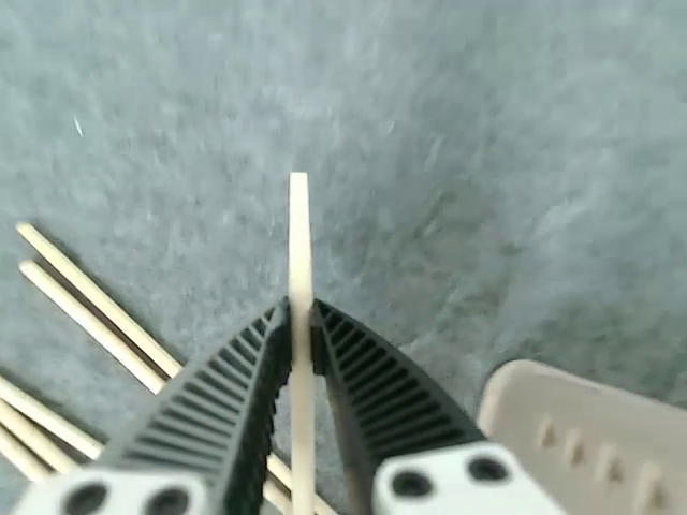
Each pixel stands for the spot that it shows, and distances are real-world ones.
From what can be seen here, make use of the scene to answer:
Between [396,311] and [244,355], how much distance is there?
0.429 ft

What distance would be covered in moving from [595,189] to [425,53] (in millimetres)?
107

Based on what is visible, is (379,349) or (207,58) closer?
(379,349)

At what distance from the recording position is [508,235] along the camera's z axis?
234 mm

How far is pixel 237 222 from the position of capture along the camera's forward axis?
0.699 feet

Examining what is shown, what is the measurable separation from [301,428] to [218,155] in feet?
0.41

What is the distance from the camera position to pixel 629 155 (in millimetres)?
243

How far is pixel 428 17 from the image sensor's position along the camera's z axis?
22.3 centimetres

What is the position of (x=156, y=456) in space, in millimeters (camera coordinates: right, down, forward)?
(-29, 33, 80)

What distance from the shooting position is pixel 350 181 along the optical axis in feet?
0.73

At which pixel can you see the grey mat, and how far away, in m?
(483, 160), 0.230 m

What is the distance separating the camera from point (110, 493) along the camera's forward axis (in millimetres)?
70

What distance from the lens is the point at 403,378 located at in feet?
0.33

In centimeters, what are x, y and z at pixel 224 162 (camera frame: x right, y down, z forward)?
(-4.8, -4.0, 21.3)

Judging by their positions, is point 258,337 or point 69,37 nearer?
point 258,337

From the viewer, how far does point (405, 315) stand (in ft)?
0.76

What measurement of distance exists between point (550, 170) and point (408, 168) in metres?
0.07

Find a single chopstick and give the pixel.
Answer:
(297, 231)
